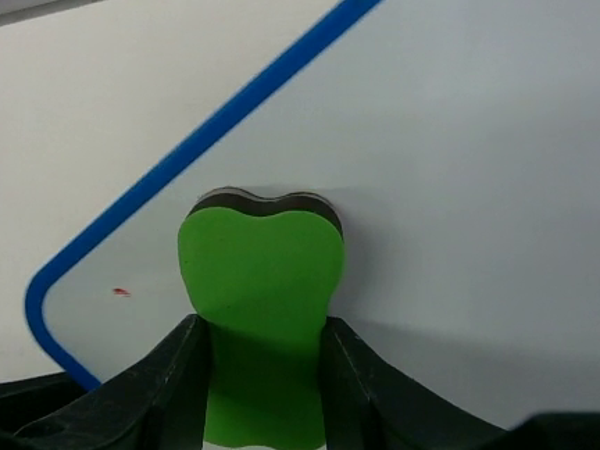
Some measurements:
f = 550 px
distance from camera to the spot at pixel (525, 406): 0.155 m
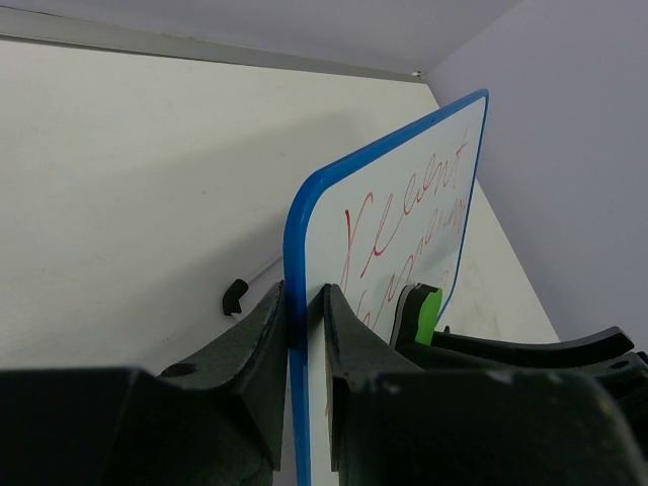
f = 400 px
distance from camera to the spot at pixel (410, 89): 0.625 m
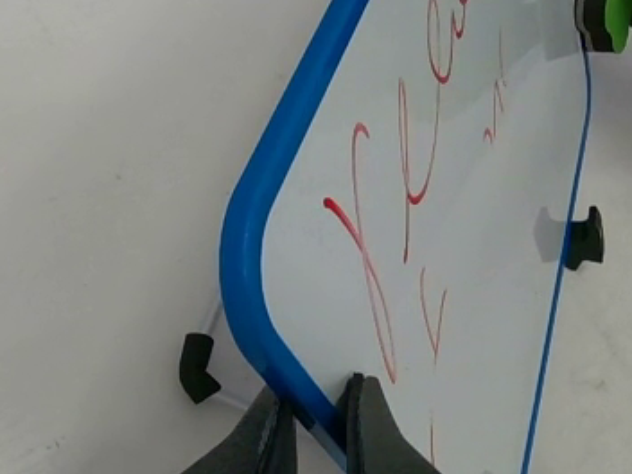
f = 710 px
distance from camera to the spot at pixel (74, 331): 0.245 m
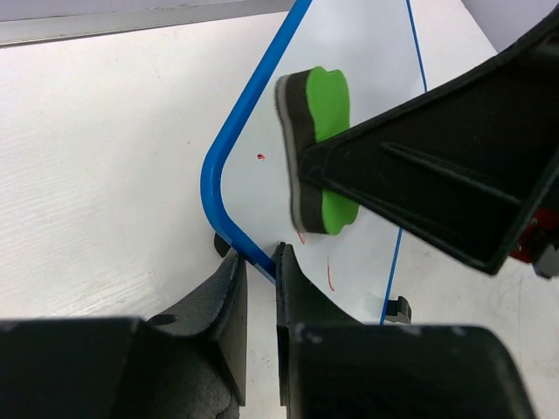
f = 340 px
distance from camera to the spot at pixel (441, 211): 0.123 m
